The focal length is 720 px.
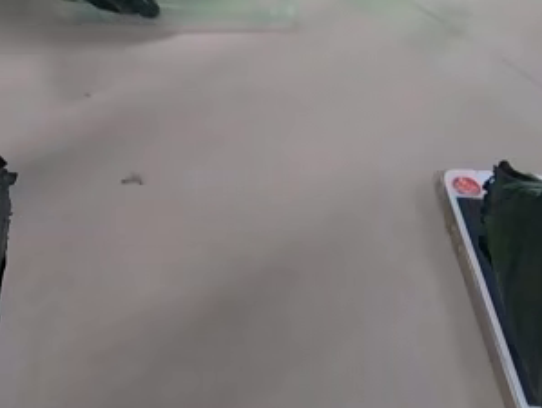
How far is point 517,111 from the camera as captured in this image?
1.069ft

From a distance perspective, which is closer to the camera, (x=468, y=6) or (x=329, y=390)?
(x=329, y=390)

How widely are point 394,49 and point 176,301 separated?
0.579ft

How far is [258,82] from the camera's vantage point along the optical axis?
311mm

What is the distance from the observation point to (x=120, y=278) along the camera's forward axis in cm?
23.3

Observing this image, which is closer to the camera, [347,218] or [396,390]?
[396,390]

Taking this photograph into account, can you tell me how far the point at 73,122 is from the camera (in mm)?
276

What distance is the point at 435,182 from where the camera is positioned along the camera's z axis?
0.944ft

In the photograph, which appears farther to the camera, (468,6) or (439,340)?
(468,6)

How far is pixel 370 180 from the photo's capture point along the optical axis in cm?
28.3

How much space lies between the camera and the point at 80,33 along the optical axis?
0.313m

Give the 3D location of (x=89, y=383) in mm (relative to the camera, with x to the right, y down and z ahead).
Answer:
(-53, 52, 208)

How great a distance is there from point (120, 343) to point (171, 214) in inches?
2.12

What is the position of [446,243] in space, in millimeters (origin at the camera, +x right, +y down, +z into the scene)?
(62, 14, 267)

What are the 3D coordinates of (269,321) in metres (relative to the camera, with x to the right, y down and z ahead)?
(-0.001, 0.037, 0.232)

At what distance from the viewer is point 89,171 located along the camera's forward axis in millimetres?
261

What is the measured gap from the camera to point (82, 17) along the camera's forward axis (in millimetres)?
321

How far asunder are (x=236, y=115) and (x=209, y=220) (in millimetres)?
58

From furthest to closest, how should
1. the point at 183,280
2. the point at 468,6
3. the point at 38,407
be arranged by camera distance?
1. the point at 468,6
2. the point at 183,280
3. the point at 38,407

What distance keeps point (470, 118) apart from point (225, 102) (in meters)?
0.105

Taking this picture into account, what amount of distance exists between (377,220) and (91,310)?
4.29 inches

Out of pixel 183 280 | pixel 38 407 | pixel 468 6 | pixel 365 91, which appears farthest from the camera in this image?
pixel 468 6
